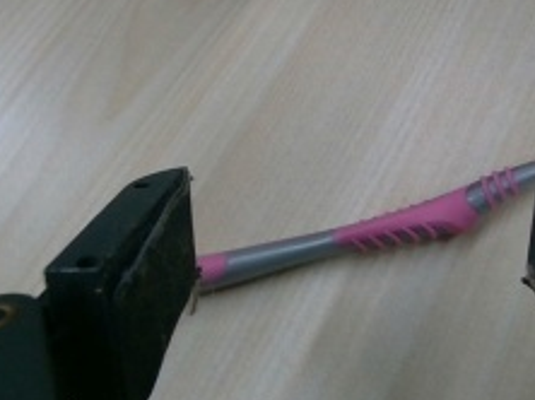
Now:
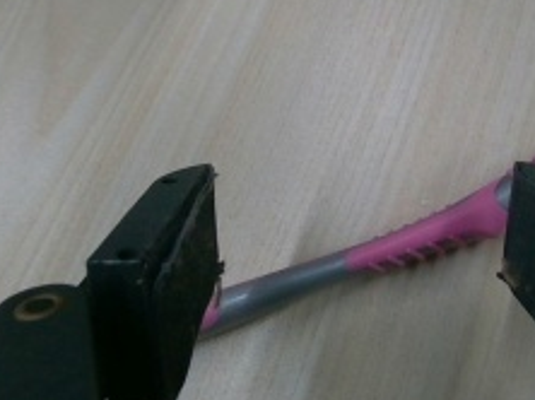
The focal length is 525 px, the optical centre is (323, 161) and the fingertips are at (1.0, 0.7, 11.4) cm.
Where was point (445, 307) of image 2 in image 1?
[414, 288]
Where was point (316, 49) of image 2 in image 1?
[339, 69]
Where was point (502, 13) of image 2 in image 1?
[499, 52]
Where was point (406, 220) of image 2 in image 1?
[390, 210]
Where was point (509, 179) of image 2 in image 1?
[481, 184]
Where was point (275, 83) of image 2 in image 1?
[302, 93]
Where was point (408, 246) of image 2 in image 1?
[386, 229]
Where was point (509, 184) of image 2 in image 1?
[482, 188]
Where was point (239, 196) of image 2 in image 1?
[258, 182]
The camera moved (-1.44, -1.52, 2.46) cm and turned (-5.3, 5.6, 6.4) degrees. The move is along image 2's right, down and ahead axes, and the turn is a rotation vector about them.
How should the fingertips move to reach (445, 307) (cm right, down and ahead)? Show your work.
Same point in image 1: (414, 288)
Lens distortion: small
Without the rotation = (414, 288) rotated by (5.3, -5.6, -6.4) degrees = (371, 229)
Disparity in y = 229 - 307 = -78 px
Pixels from centre = 229 - 161 = 68 px
Depth = (focal length * move down - pixels from centre * move ahead) / disparity = (525 * (-1.52) - 68 * 2.46) / (-78) = (-798 - 167.28) / (-78) = -965.28 / (-78) = 12.4 cm
Right of the camera = (x - centre x) * depth / focal length = (445 - 323) * 12.4 / 525 = 2.9 cm
Down from the camera = (y - centre y) * depth / focal length = (307 - 161) * 12.4 / 525 = 3.4 cm
From the fingertips = (right, down, depth) - fingertips = (2.9, 3.4, 12.4) - (1.0, 0.7, 11.4) = (1.9, 2.7, 1.0) cm
Is that point where the fingertips would close? no
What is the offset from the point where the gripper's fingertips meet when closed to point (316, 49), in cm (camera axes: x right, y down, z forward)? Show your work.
Same point in image 1: (339, 69)
Lens distortion: small
Without the rotation = (339, 69) rotated by (5.3, -5.6, -6.4) degrees = (274, 19)
Disparity in x = 274 - 316 = -42 px
Pixels from centre = 274 - 323 = -49 px
Depth = (focal length * move right - pixels from centre * move ahead) / disparity = (525 * (-1.44) - (-49) * 2.46) / (-42) = (-756 - (-120.54)) / (-42) = -635.46 / (-42) = 15.1 cm
Right of the camera = (x - centre x) * depth / focal length = (316 - 323) * 15.1 / 525 = -0.2 cm
Down from the camera = (y - centre y) * depth / focal length = (49 - 161) * 15.1 / 525 = -3.2 cm
From the fingertips = (right, down, depth) - fingertips = (-0.2, -3.2, 15.1) - (1.0, 0.7, 11.4) = (-1.2, -3.9, 3.7) cm
Is that point where the fingertips would close? no
